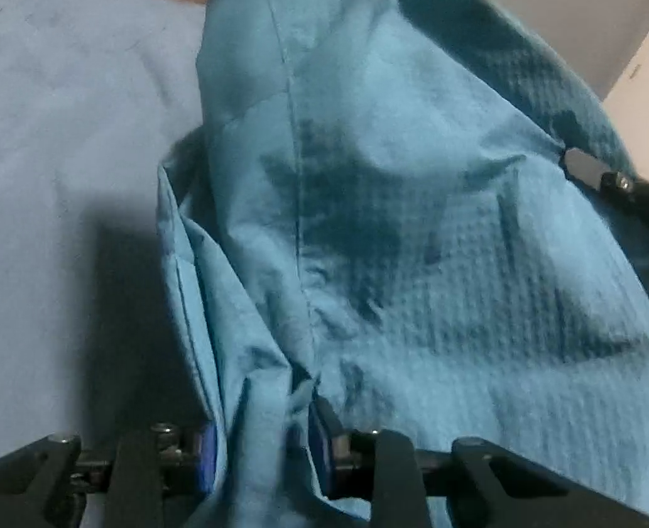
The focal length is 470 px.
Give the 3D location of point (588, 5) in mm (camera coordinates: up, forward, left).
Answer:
(1364, 1897, -1441)

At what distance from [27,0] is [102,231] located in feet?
1.79

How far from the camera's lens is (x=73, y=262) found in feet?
0.87

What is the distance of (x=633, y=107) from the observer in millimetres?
2146

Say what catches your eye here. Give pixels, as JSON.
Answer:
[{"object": "teal waffle-weave garment", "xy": [413, 229]}]

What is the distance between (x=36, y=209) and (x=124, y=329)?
0.10 m

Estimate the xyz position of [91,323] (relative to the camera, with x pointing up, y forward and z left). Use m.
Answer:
(-0.034, 0.247, 0.136)

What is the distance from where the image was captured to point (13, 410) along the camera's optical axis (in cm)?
17.6

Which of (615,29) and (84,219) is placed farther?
(615,29)

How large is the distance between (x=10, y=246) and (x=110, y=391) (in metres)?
0.11

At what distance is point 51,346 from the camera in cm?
21.9

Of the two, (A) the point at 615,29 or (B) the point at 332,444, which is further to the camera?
(A) the point at 615,29

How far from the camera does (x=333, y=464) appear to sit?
98mm

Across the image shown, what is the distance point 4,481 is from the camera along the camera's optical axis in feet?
0.22

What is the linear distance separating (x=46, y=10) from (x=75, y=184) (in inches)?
17.80

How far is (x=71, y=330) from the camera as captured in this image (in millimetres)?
235

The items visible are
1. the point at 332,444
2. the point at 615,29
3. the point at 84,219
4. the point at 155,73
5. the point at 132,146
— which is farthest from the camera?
the point at 615,29

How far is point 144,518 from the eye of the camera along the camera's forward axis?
0.202 ft
